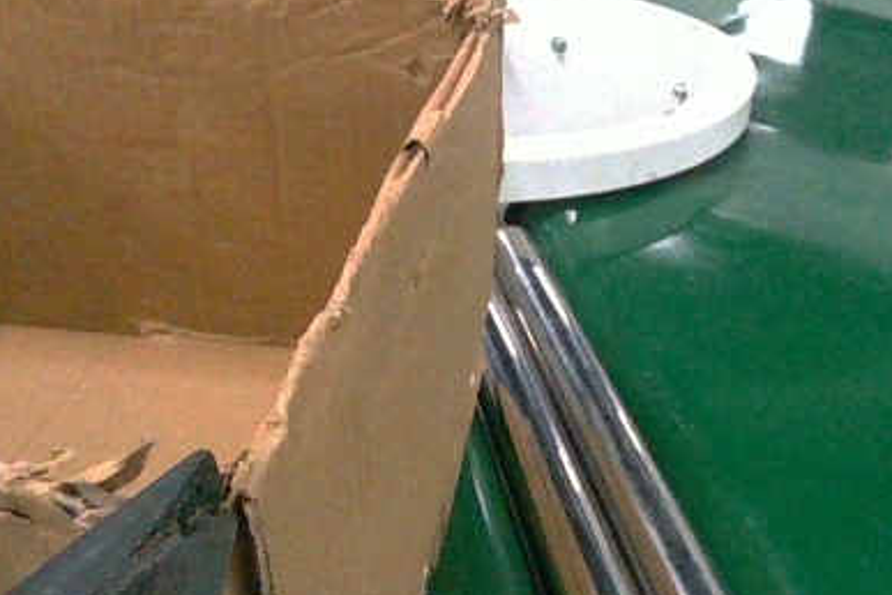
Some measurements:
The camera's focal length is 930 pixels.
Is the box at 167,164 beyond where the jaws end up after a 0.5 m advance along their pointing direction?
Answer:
No.
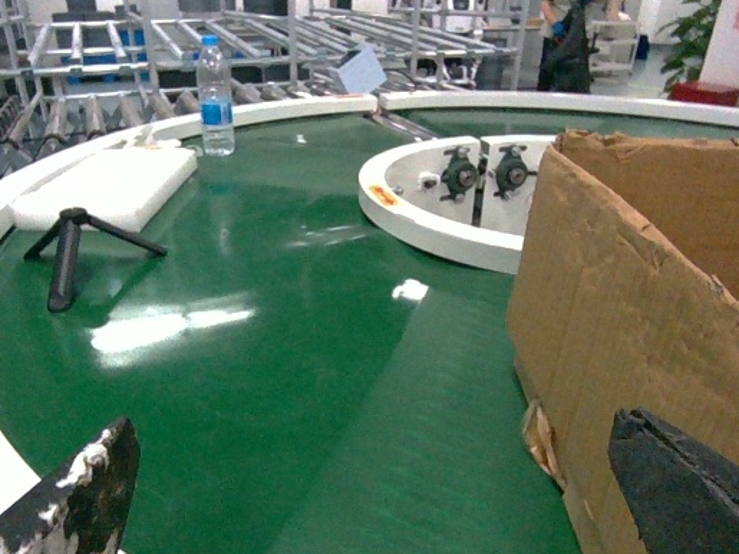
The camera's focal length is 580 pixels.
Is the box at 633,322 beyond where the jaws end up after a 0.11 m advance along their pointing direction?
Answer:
Yes.
